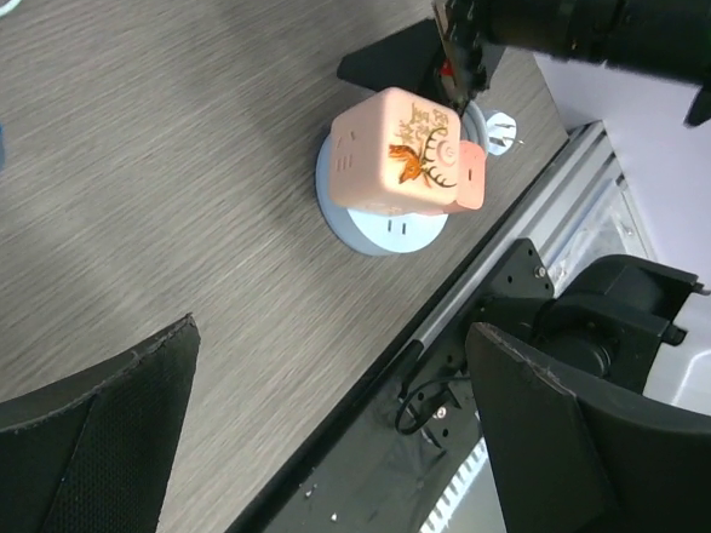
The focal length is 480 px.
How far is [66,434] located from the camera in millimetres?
75

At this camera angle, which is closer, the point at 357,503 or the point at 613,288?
the point at 613,288

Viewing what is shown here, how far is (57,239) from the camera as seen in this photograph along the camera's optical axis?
0.756 feet

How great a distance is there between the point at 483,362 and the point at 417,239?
0.203 meters

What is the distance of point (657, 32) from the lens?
19.5 cm

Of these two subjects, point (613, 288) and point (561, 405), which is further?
point (613, 288)

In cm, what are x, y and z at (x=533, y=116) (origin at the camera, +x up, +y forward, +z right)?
(14.9, 47.7, 17.7)

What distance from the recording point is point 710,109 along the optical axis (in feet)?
0.686

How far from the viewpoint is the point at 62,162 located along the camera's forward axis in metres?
0.234

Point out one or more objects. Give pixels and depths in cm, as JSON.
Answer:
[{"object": "small pink plug", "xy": [471, 178], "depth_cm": 30.4}, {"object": "cube", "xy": [397, 152], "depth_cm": 24.8}]

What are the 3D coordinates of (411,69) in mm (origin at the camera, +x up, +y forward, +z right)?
(122, 297, 35)

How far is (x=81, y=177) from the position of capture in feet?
0.781

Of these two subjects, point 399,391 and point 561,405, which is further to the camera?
point 399,391

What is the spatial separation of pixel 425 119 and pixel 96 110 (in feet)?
0.569

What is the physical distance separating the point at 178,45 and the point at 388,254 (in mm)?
184

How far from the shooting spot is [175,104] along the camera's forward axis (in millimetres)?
268

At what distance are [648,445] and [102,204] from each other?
25.4 centimetres

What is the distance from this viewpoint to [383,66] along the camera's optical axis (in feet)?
0.998
